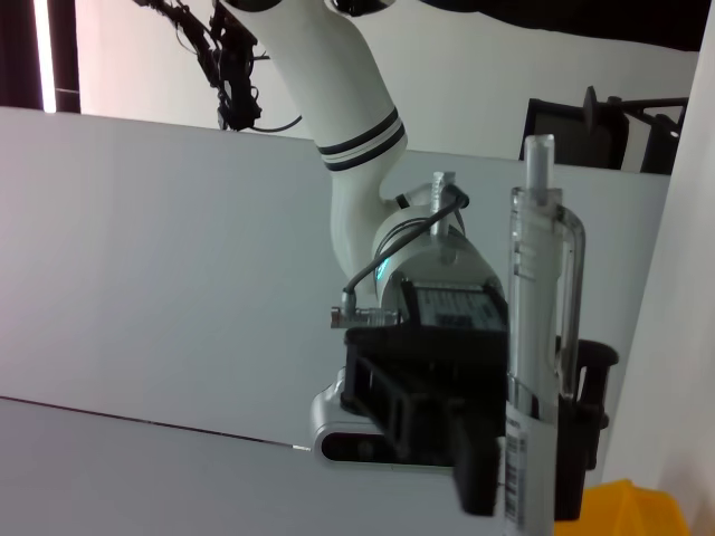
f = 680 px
<question>So which is further, the spot at pixel (98,322) or the spot at pixel (167,58)?</question>
<answer>the spot at pixel (167,58)</answer>
<question>which is deeper the spot at pixel (108,482) or the spot at pixel (453,82)</question>
<answer>the spot at pixel (453,82)</answer>
<question>Please compute the straight-line distance between the spot at pixel (167,58) and the spot at pixel (98,322). Answer in m.</question>
<answer>1.92 m</answer>
<question>If I drew a straight line from the spot at pixel (453,82) to the spot at pixel (108,482), how long would it be? Answer in m.</question>
<answer>1.88 m</answer>
<question>How far is the spot at pixel (82,83) from me, looking through this camera? Answer in m.</question>
<answer>2.65 m</answer>
<question>Distance between the spot at pixel (137,59) and the spot at pixel (94,32) please
Answer in m.</question>
<answer>0.19 m</answer>
<question>Is the separation between the spot at pixel (137,59) and the camera under 1.3 m? True or false?</question>
<answer>false</answer>
